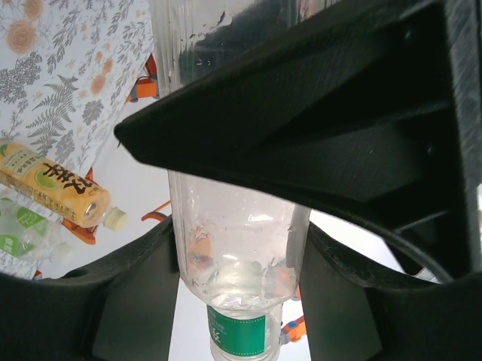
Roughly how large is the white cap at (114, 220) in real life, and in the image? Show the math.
True size: about 2.9 cm
Endpoints: (110, 228), (121, 210)
Apparent size = sqrt((121 - 110)^2 + (228 - 210)^2) = 21 px
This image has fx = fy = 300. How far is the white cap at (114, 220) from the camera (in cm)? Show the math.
Distance from the camera = focal length * true size / apparent size = 300 * 2.9 / 21 = 41.4 cm
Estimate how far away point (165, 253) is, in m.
0.11
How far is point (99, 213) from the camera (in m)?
0.42
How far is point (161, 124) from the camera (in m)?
0.08
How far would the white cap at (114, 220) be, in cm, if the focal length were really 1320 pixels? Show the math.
Distance from the camera = focal length * true size / apparent size = 1320 * 2.9 / 21 = 182.3 cm
